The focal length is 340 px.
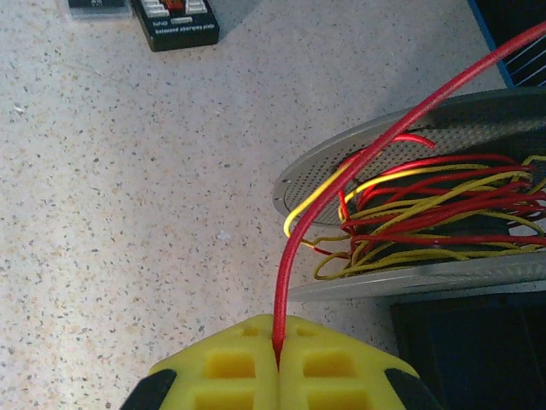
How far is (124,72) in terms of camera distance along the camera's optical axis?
0.972 feet

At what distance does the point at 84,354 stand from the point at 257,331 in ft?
0.656

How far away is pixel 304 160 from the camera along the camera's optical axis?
169 millimetres

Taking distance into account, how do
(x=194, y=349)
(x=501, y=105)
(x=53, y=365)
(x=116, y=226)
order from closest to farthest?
(x=194, y=349)
(x=501, y=105)
(x=53, y=365)
(x=116, y=226)

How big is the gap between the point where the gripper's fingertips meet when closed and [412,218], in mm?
109

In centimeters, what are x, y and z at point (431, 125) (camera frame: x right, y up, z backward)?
(6.9, 3.6, -14.5)

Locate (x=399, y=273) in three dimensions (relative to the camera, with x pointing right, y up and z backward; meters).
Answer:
(0.048, -0.025, -0.127)

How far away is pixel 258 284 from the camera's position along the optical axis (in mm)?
271

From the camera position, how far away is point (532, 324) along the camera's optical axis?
0.325m

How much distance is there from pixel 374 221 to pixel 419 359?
139 millimetres

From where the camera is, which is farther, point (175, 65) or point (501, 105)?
point (175, 65)

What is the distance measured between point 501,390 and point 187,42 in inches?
17.08

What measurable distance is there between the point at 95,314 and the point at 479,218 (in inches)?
9.79

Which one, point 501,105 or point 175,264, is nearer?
point 501,105

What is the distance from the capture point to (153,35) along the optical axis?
0.297 meters

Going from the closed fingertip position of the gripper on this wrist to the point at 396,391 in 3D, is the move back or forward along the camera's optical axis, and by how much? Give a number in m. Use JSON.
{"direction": "back", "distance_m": 0.037}

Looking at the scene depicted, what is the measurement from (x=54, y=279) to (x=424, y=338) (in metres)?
0.272

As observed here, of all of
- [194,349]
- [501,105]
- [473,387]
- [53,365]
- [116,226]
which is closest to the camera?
[194,349]

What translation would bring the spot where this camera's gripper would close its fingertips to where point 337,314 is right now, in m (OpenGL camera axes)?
(0.052, -0.055, -0.189)

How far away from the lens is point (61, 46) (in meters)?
0.287

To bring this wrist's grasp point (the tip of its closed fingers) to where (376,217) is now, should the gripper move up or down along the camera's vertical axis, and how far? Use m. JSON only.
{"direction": "up", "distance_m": 0.030}

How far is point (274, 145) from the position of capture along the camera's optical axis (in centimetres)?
31.7

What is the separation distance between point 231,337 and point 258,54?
1.084ft

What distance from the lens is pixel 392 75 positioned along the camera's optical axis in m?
0.395

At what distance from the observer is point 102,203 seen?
0.256 metres

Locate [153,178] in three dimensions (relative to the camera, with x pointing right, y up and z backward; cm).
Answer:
(-9.9, 2.5, -27.4)
